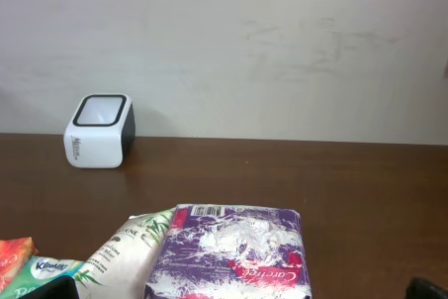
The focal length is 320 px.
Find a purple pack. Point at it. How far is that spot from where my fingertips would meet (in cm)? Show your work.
Where the fingertips would meet: at (235, 295), depth ~ 9.5 cm
Purple pack: at (229, 292), depth ~ 23.9 cm
Ahead = object depth - fingertip depth = 23.9 - 9.5 = 14.4 cm
Right of the fingertips ~ -0.5 cm
Down from the fingertips ~ 5.1 cm
Distance = sqrt(ahead**2 + right**2 + down**2) = sqrt(14.4**2 + (-0.5)**2 + 5.1**2) = 15.3 cm
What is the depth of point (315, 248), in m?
0.364
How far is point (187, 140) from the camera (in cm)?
63.0
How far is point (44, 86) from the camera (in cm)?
60.1
